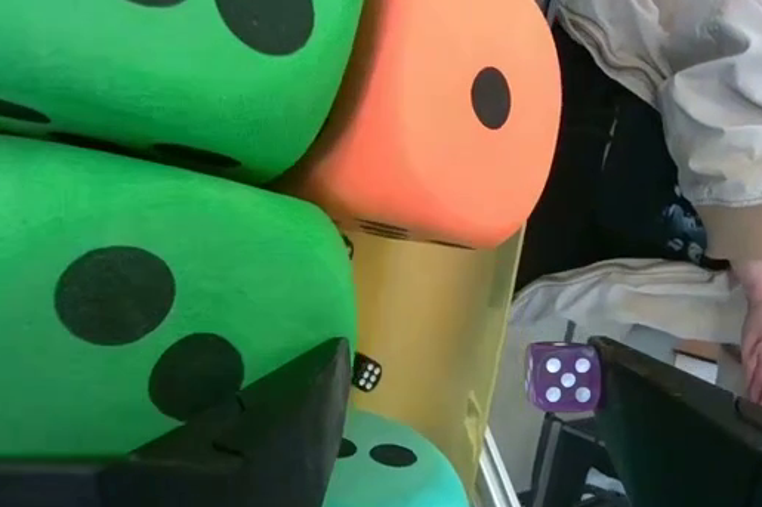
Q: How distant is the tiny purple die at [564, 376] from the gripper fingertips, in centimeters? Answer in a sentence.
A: The tiny purple die at [564, 376] is located 2.2 centimeters from the end effector's fingertips.
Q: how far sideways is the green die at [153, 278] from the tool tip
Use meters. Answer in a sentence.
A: The TCP must translate sideways to align with the green die at [153, 278], by 0.058 meters to the left.
